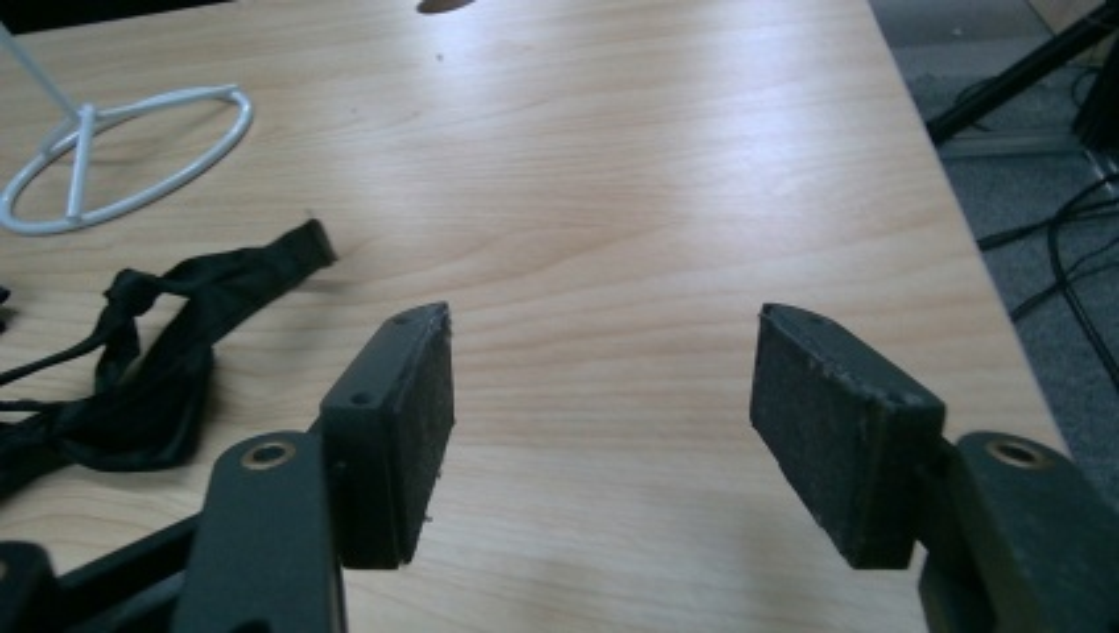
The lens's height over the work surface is 12.7 centimetres.
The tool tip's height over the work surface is 3.9 centimetres.
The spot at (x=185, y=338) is 2.5 centimetres above the work surface.
